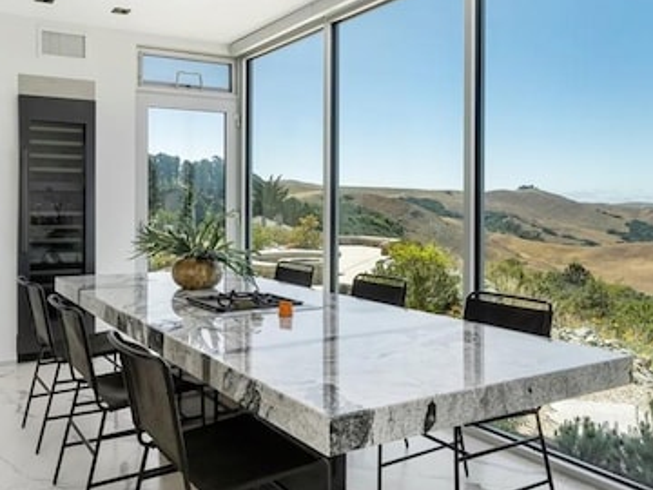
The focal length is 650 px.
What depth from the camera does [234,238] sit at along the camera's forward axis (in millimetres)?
6107

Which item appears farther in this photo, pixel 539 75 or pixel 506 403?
pixel 539 75

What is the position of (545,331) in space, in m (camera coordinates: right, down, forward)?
(0.84, 0.33, 2.65)

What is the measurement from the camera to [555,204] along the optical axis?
11.0 feet

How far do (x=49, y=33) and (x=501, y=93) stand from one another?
3543 millimetres

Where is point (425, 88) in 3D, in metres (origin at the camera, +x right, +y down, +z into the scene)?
(0.61, -0.98, 4.10)

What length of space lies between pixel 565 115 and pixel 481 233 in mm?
765

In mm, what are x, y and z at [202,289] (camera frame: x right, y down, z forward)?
(-644, 228, 3317)

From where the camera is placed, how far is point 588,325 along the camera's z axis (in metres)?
3.23

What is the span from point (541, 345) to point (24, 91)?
4.31 meters

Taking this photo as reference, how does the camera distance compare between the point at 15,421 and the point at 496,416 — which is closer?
the point at 496,416

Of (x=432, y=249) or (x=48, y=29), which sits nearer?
(x=432, y=249)

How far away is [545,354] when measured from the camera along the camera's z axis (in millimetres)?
2108

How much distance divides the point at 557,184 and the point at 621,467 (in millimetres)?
1324

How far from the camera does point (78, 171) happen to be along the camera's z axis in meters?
5.15

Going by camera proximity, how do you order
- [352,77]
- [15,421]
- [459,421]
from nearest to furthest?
[459,421] < [15,421] < [352,77]

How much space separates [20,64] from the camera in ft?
15.8

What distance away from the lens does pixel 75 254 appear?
520 cm

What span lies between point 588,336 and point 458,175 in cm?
115

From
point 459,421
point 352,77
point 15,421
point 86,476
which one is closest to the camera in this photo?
point 459,421

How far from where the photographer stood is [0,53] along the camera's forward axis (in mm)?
4722

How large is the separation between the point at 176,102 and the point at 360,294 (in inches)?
120

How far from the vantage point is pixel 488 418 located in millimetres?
1784
